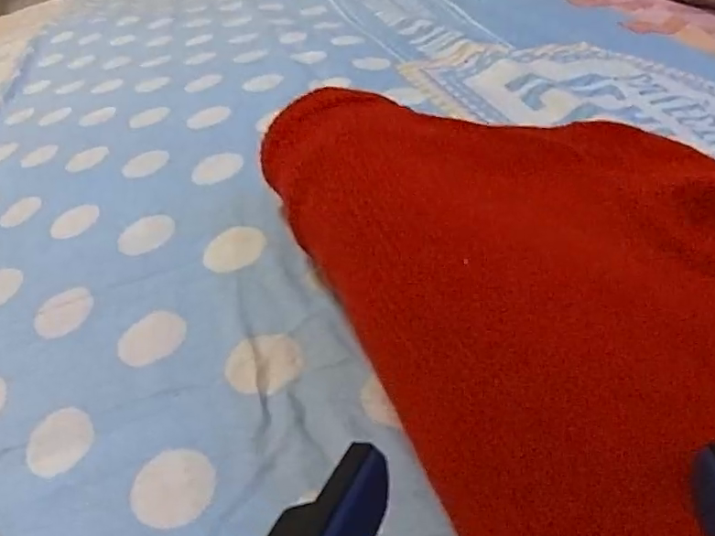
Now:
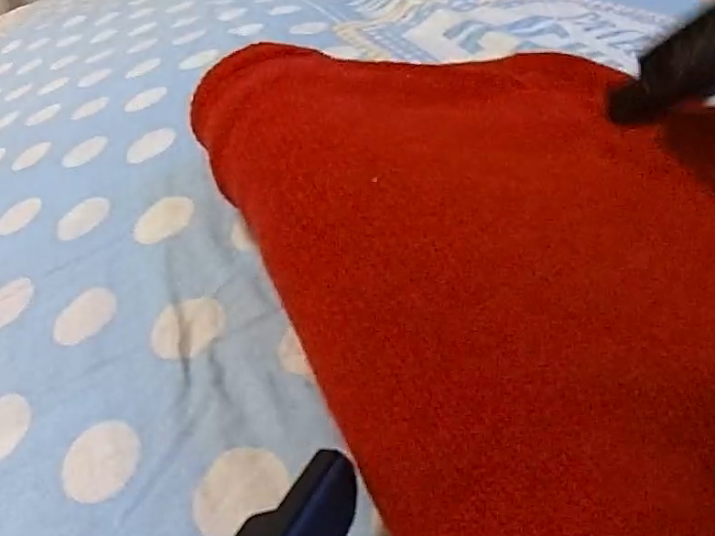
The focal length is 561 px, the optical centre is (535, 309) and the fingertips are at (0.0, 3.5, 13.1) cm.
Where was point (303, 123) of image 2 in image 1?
[382, 176]
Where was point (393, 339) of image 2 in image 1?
[470, 396]
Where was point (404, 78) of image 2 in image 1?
[475, 139]
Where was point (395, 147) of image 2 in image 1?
[471, 211]
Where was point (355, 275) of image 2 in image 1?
[433, 331]
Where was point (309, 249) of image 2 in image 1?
[388, 301]
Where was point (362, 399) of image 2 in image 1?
[444, 450]
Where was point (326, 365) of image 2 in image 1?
[409, 415]
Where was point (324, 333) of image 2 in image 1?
[406, 384]
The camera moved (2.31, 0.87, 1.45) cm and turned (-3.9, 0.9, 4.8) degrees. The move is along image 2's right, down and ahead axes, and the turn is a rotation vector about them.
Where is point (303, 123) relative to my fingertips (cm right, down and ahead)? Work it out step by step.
Match in image 1: (382, 176)
Lens distortion: too large to triangulate
Depth ~ 17.8 cm
Right of the camera ~ -8.2 cm
Down from the camera ~ -6.5 cm
Offset = (right, down, depth) - fingertips = (-8.2, -6.5, 17.8) - (0.0, 3.5, 13.1) = (-8.2, -10.0, 4.7) cm
Between the fingers? no
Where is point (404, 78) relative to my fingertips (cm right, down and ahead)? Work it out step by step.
Match in image 1: (475, 139)
Lens distortion: too large to triangulate
Depth ~ 21.8 cm
Right of the camera ~ -5.5 cm
Down from the camera ~ -9.8 cm
Offset = (right, down, depth) - fingertips = (-5.5, -9.8, 21.8) - (0.0, 3.5, 13.1) = (-5.5, -13.3, 8.7) cm
Between the fingers? no
